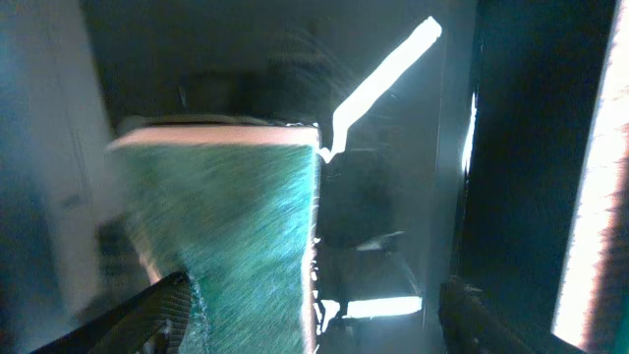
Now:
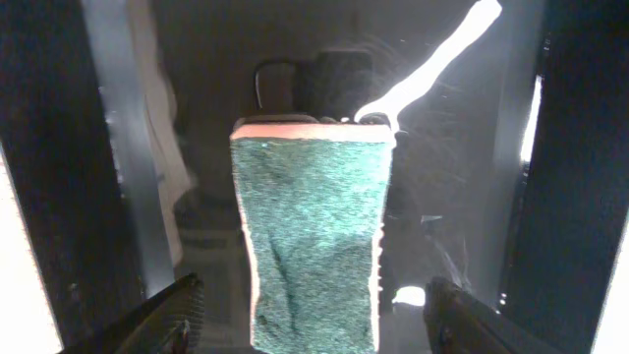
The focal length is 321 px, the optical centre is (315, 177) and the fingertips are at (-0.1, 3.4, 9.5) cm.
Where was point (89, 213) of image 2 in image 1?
out of view
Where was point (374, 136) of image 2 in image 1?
[296, 138]
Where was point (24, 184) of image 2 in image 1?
out of view
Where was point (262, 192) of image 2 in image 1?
[159, 211]
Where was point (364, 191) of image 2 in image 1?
[287, 204]
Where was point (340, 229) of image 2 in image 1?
[261, 251]
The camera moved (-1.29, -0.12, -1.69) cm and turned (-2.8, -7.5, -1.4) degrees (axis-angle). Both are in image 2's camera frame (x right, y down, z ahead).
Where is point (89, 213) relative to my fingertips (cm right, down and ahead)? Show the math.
In image 1: out of view, so can't triangulate
Depth ≈ 12.7 cm
Right of the camera ≈ -9.1 cm
Down from the camera ≈ 1.4 cm
Offset = (right, down, depth) − fingertips = (-9.1, 1.4, 12.7) − (-0.1, 3.4, 9.5) = (-9.0, -2.0, 3.2) cm
Between the fingers? no
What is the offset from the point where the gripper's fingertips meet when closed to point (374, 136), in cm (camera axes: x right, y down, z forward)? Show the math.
In image 1: (296, 138)
Lens distortion: small
Without the rotation = (296, 138) rotated by (2.8, 7.5, 1.4) degrees = (339, 122)
Disparity in x = 339 − 374 = -35 px
Pixels from centre = 339 − 315 = 24 px
Depth = (focal length × move right − pixels from centre × move ahead) ÷ disparity = (321 × (-1.29) − 24 × (-1.69)) ÷ (-35) = (-414.09 − (-40.56)) ÷ (-35) = -373.53 ÷ (-35) = 10.7 cm
Right of the camera = (x − centre x) × depth ÷ focal length = (374 − 315) × 10.7 ÷ 321 = 2.0 cm
Down from the camera = (y − centre y) × depth ÷ focal length = (136 − 177) × 10.7 ÷ 321 = -1.4 cm
Offset = (right, down, depth) − fingertips = (2.0, -1.4, 10.7) − (-0.1, 3.4, 9.5) = (2.1, -4.8, 1.2) cm
Between the fingers? no
